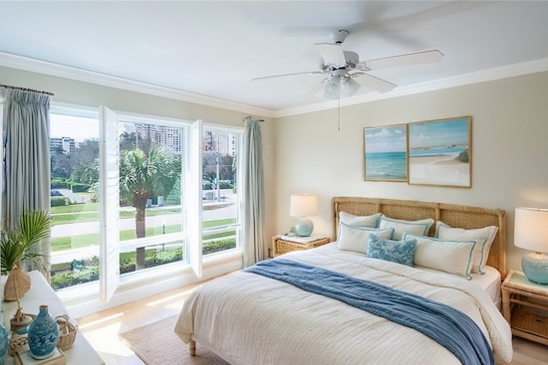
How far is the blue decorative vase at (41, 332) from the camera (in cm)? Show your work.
Edge pixels: (43, 304), (43, 358)
Real size ≈ 23.1 cm
Apparent size = 358 - 304 = 54 px
Focal length ≈ 310 px
Depth = focal length * real size / apparent size = 310 * 23.1 / 54 = 132.6 cm
